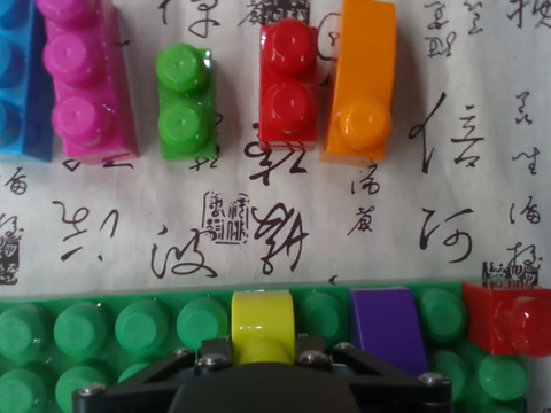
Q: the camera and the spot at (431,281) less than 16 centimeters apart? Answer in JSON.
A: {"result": false}
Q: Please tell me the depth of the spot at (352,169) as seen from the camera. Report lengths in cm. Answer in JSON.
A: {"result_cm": 31.2}
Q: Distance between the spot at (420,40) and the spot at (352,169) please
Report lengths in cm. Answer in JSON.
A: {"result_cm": 8.9}
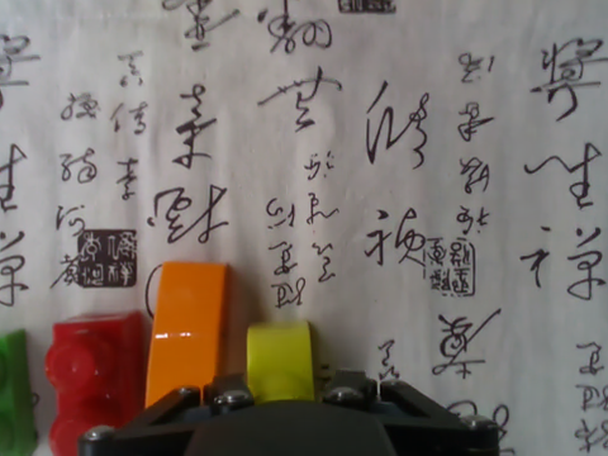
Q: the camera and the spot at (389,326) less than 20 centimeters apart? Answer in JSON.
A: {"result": false}
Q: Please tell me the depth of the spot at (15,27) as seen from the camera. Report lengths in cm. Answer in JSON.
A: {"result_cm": 29.5}
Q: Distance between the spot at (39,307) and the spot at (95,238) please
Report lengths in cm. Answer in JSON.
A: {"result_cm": 4.5}
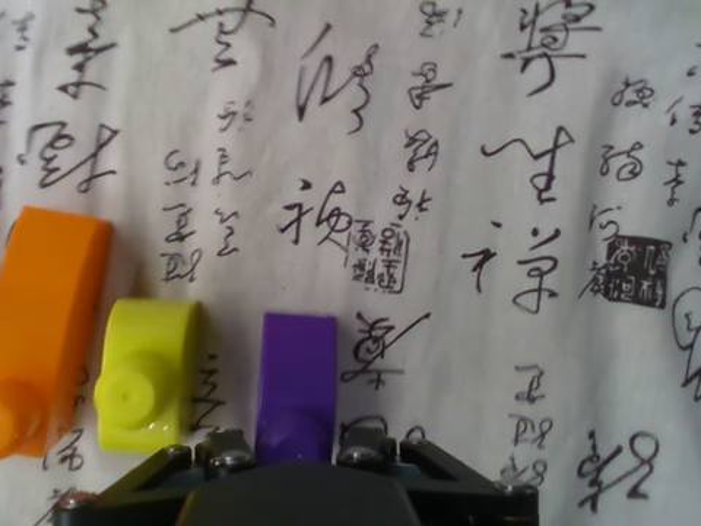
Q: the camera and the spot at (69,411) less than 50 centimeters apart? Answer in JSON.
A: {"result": true}
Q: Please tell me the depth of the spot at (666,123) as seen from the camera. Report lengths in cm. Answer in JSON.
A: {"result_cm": 30.8}
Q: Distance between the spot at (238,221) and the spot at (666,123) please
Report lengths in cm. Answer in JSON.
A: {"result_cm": 19.7}
